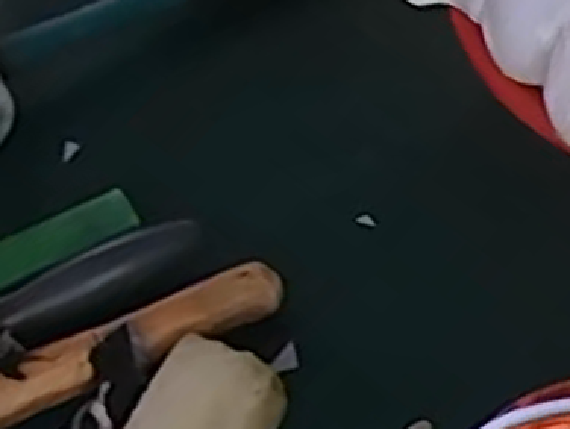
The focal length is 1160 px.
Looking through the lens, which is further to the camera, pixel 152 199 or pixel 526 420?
pixel 152 199

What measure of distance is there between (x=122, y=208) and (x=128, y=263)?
4.0 centimetres

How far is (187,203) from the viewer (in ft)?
1.55

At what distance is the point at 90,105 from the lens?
0.57m

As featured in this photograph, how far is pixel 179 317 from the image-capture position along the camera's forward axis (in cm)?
42.5

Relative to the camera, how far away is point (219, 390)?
0.38m

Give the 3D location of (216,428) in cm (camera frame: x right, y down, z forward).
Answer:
(-2.3, 7.0, 37.8)

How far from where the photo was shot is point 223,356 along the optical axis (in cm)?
39.5

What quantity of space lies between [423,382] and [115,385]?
4.37 inches

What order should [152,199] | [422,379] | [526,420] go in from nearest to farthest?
[526,420] < [422,379] < [152,199]

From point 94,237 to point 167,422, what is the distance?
0.11m

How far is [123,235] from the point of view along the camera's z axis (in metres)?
0.46

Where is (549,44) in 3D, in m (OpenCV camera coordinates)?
(0.050, -0.032, 0.218)

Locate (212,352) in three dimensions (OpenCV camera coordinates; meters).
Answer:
(-0.025, 0.047, 0.397)

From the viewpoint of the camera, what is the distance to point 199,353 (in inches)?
15.64

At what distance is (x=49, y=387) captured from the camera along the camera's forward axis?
0.41m

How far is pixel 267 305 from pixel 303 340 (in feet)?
0.06

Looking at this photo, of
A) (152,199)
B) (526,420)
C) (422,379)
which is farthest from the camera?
(152,199)

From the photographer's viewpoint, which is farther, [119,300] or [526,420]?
[119,300]

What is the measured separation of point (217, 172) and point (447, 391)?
0.14 m

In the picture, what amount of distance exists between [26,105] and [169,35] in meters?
0.08

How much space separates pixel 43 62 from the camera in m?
0.54
